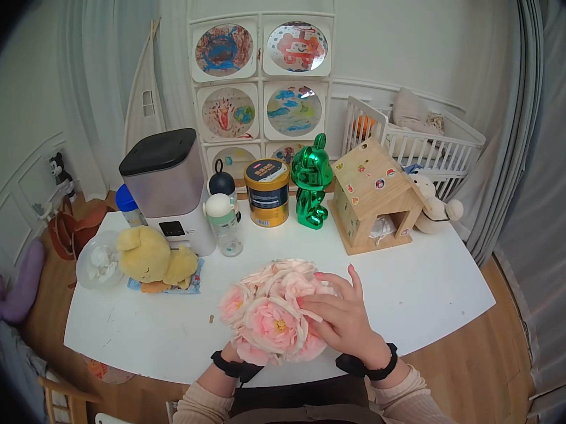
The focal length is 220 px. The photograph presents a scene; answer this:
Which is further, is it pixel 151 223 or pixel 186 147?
pixel 151 223

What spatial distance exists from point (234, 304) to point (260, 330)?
0.069m

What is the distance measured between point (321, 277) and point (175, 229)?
39.4 cm

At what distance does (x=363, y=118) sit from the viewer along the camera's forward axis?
4.452ft

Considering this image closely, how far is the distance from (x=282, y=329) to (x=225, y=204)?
32.1 centimetres

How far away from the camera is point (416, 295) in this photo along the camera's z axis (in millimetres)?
477

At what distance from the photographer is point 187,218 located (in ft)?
1.631

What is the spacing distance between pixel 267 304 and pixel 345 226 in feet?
1.446

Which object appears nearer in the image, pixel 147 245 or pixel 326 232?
pixel 147 245

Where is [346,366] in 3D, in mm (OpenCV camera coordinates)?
(100, 260, 285)

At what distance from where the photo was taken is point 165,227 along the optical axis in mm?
501

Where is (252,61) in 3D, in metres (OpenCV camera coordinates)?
(-0.219, -1.000, 1.196)

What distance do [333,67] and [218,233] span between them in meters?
1.368

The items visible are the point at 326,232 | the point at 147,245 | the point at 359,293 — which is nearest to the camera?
the point at 359,293

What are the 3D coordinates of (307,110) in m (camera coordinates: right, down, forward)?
(0.174, -0.748, 1.482)

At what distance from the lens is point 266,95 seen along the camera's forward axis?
1402mm

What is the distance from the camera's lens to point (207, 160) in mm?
1748

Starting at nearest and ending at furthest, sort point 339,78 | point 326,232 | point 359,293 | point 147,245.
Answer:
1. point 359,293
2. point 147,245
3. point 326,232
4. point 339,78

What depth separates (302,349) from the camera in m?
0.259

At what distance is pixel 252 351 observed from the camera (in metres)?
0.261

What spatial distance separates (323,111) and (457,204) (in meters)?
1.232

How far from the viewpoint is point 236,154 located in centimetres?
176.8

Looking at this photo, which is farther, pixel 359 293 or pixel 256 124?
pixel 256 124
